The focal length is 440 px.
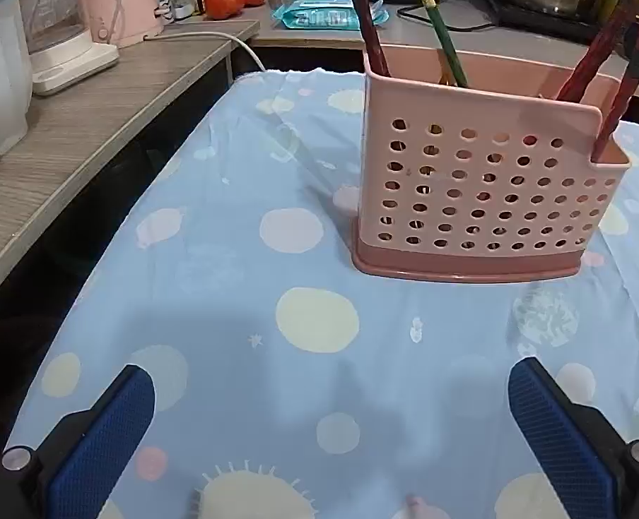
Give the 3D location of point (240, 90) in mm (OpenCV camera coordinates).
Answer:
(-103, -219, 527)

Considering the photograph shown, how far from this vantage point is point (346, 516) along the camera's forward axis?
0.19 metres

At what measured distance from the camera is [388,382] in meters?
0.25

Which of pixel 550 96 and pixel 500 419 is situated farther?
pixel 550 96

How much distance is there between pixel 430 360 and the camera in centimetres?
25.8

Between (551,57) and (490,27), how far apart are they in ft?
0.56

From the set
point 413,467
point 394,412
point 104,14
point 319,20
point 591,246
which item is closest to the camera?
point 413,467

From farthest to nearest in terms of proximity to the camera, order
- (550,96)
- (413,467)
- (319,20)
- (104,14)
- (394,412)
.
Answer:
(319,20) → (104,14) → (550,96) → (394,412) → (413,467)

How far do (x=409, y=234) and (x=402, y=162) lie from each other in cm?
5.7

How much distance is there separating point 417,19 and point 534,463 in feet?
2.62

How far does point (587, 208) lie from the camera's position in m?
0.26

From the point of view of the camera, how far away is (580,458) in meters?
0.07

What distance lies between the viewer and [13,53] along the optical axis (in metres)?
0.32

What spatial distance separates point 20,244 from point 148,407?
265mm

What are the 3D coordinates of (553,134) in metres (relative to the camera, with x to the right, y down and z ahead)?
(0.133, -0.070, 0.214)

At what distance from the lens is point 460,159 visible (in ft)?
0.77

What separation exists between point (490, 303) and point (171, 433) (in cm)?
22.3

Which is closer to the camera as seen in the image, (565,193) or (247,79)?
(565,193)

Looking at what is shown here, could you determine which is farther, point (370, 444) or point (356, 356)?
point (356, 356)

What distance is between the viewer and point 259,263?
31.3cm

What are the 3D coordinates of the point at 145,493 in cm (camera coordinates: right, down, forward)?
(-9.3, 12.7, 19.7)

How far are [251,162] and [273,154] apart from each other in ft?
0.08

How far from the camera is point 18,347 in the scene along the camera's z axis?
0.50m
